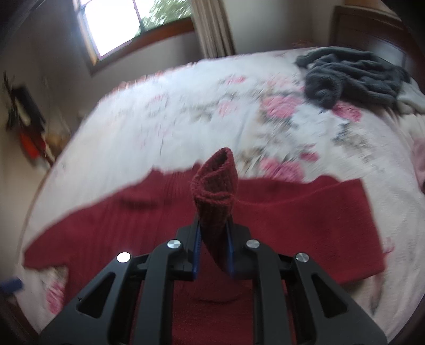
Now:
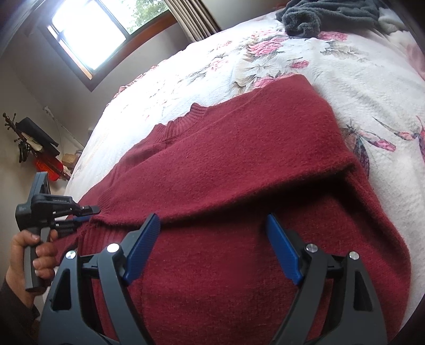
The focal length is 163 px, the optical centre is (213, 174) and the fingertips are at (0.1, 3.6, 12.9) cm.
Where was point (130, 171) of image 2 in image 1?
[124, 218]
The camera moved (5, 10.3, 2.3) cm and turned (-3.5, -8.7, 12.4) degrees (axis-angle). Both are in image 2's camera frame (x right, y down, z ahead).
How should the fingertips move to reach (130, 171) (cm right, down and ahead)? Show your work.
Same point in image 1: (124, 218)
Lens distortion: too large to triangulate
Depth by eye ≈ 27.2 cm
Right of the camera ≈ -15.3 cm
Down from the camera ≈ -0.5 cm
Offset = (right, down, depth) - fingertips = (-15.3, -0.5, 27.2) - (0.1, 3.6, 12.9) = (-15.4, -4.1, 14.3) cm
If I closed now, would that point be between the fingertips? no
